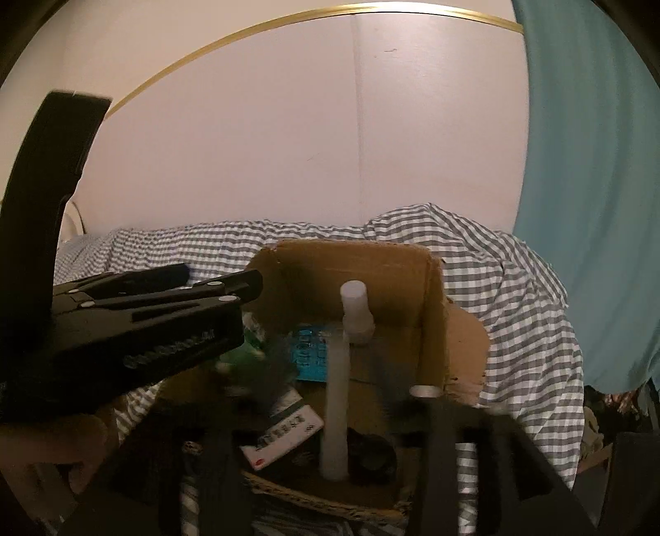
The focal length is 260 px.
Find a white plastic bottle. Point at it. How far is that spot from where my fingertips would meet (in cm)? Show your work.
Where the fingertips would meet: pixel (330, 346), depth ≈ 12.9 cm
White plastic bottle: pixel (358, 319), depth ≈ 31.9 cm
Forward = object depth - fingertip depth = 31.9 - 12.9 = 19.0 cm
Right of the fingertips ≈ 3.8 cm
Down from the fingertips ≈ 1.8 cm
Total distance = sqrt(forward^2 + right^2 + down^2) = sqrt(19.0^2 + 3.8^2 + 1.8^2) = 19.5 cm
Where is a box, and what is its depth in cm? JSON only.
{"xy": [310, 266], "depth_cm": 33.7}
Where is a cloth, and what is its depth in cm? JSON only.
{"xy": [493, 276], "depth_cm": 30.6}
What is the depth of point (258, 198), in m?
0.548
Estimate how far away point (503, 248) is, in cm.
36.5
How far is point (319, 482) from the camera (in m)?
0.202
